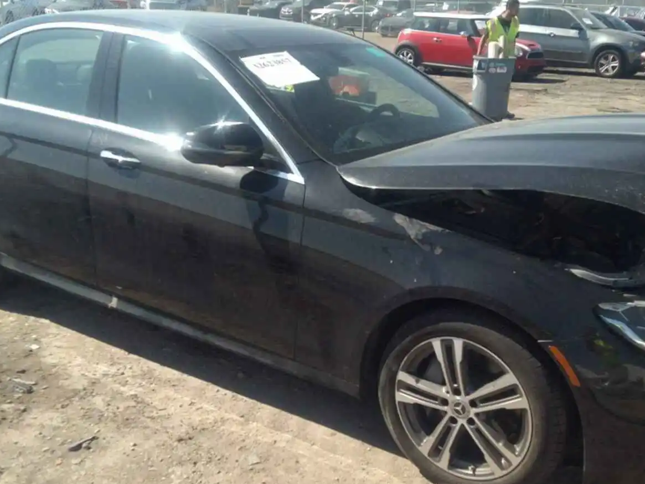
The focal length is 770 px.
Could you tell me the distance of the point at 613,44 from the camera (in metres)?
20.3

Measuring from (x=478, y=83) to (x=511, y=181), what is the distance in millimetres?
7972

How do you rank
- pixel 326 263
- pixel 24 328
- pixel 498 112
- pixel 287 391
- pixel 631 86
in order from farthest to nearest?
pixel 631 86
pixel 498 112
pixel 24 328
pixel 287 391
pixel 326 263

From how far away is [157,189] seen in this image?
3553 mm

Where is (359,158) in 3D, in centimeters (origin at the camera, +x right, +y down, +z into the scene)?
(16, -36, 331)

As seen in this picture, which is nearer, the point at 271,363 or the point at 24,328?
the point at 271,363

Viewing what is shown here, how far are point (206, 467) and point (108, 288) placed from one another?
1202mm

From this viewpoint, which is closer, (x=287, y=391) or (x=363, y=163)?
(x=363, y=163)

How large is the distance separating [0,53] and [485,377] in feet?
11.0

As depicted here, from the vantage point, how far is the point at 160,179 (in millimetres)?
3547

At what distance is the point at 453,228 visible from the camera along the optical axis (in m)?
2.87

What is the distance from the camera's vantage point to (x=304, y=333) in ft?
10.6

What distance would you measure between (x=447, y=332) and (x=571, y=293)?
0.49 metres

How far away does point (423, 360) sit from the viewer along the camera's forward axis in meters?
2.97

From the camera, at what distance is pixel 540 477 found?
2.73 meters

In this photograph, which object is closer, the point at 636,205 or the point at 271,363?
the point at 636,205

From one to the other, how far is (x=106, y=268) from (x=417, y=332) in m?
1.74

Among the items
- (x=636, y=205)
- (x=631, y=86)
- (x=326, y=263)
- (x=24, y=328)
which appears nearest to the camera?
(x=636, y=205)

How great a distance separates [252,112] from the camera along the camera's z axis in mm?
3367

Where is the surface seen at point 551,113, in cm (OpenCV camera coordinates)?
(405, -226, 1345)

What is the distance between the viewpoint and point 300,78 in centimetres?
364

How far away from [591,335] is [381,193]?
97cm

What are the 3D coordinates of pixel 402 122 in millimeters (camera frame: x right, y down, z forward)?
(401, -593, 3825)
